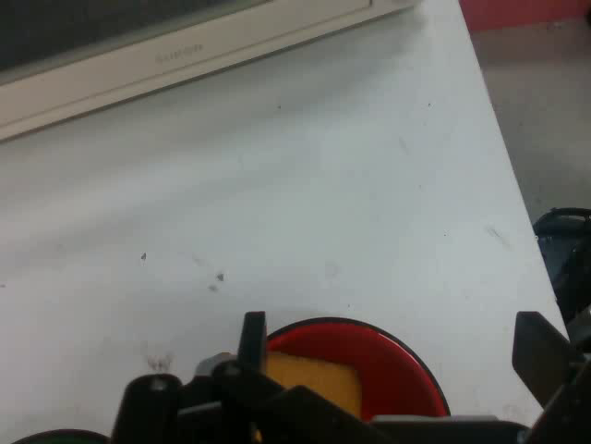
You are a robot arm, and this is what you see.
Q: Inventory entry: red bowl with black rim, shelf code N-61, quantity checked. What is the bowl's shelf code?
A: N-61
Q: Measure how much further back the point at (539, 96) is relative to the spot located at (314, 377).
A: 83.0 centimetres
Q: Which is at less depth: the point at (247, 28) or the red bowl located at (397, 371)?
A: the red bowl located at (397, 371)
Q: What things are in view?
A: A white table, a red bowl, a yellow-orange object, black gripper parts and a pale-framed appliance.
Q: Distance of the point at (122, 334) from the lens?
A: 45.9 centimetres
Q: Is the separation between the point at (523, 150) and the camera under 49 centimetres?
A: nope
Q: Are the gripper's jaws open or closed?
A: The gripper's jaws are open.
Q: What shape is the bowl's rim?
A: The bowl's rim is round.
